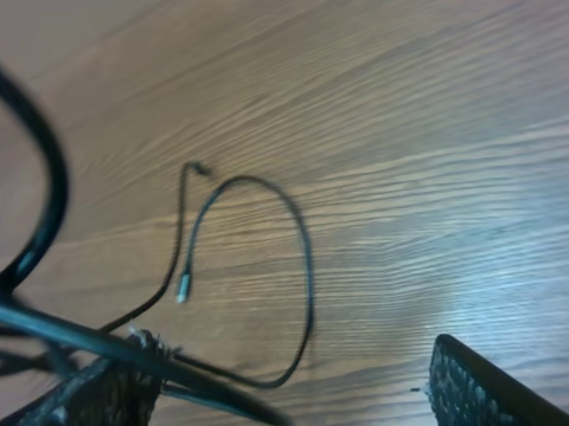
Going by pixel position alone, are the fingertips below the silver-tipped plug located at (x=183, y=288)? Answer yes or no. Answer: yes
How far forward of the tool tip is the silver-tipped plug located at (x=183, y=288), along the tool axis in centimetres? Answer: ~26.7 cm
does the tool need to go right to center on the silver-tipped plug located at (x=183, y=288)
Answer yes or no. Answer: no
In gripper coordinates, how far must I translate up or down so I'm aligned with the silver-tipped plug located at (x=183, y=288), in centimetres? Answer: down 17.4 cm
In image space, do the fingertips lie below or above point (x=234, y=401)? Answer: above
